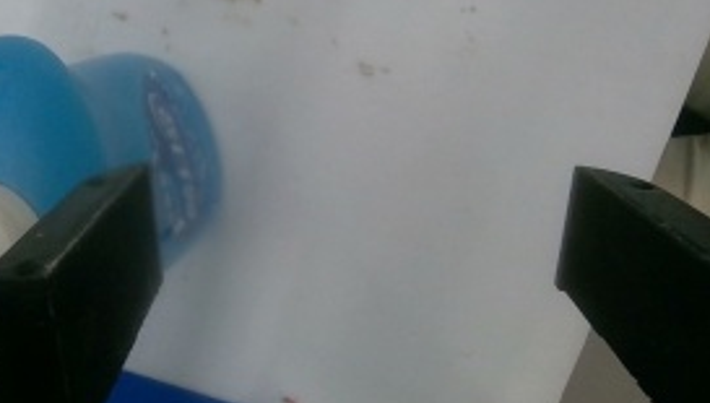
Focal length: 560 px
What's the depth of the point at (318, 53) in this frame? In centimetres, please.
28
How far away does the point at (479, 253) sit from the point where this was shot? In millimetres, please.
308
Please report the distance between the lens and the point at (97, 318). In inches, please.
3
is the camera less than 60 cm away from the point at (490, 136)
yes
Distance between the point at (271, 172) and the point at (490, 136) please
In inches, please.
4
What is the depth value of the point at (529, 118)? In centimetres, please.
30
